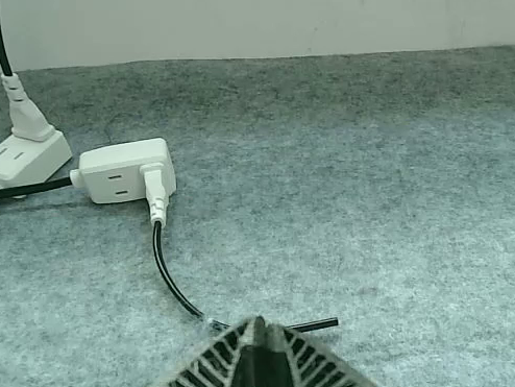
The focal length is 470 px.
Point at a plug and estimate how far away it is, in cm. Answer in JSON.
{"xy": [133, 170], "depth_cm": 26.5}
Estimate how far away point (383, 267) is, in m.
0.246
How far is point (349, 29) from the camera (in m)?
0.402
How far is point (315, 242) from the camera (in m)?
0.259
